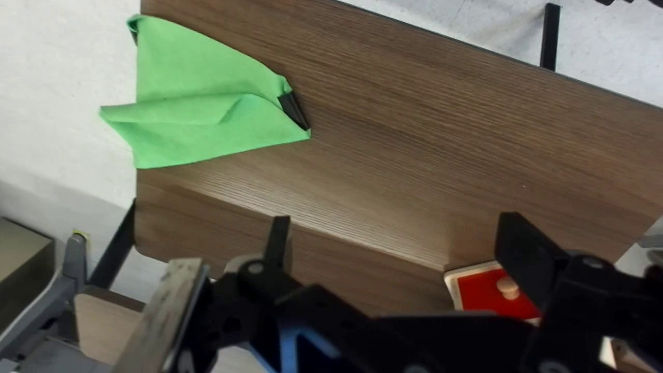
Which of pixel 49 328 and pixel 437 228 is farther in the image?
pixel 49 328

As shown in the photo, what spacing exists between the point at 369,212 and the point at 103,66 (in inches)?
50.13

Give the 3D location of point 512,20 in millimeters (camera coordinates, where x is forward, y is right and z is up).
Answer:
(1021, 486, 449)

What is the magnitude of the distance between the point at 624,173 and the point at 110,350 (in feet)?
2.634

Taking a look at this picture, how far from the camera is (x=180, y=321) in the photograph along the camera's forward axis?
0.296 ft

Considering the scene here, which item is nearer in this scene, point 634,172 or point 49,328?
point 634,172

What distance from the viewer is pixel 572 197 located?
0.443m

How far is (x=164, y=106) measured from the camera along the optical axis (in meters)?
0.477

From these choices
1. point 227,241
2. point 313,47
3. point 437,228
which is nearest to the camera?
point 313,47

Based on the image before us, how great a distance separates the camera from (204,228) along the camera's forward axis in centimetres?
57.3

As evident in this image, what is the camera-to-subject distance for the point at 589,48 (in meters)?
1.037

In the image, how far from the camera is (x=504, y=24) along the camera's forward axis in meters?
1.029

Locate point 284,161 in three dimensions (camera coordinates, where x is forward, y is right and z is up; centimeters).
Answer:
(48.8, -6.1, 3.4)

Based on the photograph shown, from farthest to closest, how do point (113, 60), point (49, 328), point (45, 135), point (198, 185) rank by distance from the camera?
point (49, 328) > point (45, 135) > point (113, 60) > point (198, 185)

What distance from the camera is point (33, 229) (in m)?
1.854

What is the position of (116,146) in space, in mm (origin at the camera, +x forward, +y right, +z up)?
(1499, -846, 162)

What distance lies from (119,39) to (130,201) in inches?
26.73

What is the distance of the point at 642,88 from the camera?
3.508 ft

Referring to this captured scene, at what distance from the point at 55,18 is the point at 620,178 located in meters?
1.613

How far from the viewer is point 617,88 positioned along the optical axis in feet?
3.512

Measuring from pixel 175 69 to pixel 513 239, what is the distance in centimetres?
43.7

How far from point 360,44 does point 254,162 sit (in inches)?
7.95

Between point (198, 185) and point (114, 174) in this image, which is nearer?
point (198, 185)
